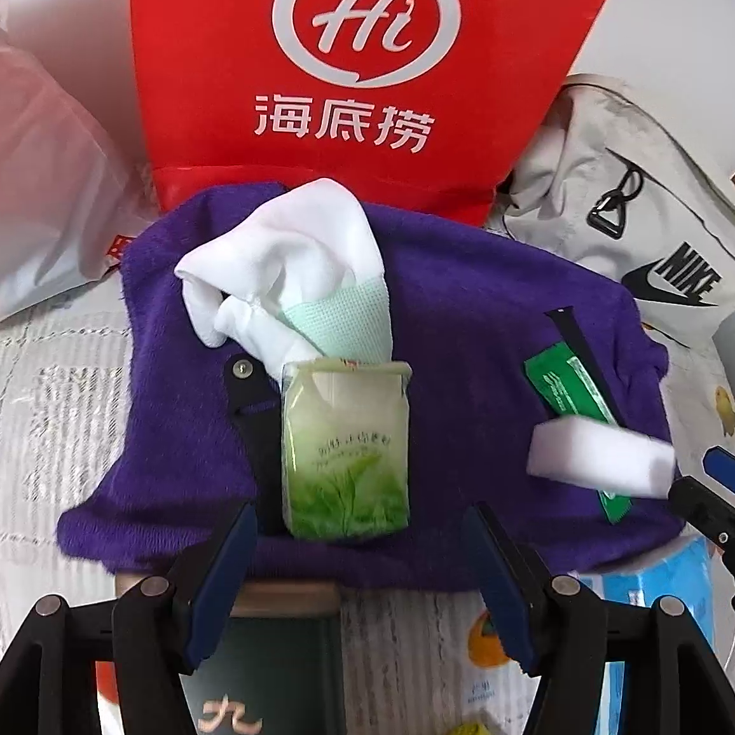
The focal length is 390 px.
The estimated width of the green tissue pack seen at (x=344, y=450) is 5 centimeters.
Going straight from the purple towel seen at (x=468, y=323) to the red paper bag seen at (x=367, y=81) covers 16 centimeters.
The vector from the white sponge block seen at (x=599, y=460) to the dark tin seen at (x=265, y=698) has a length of 18 centimeters.
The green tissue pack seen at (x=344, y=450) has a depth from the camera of 16 centimeters.
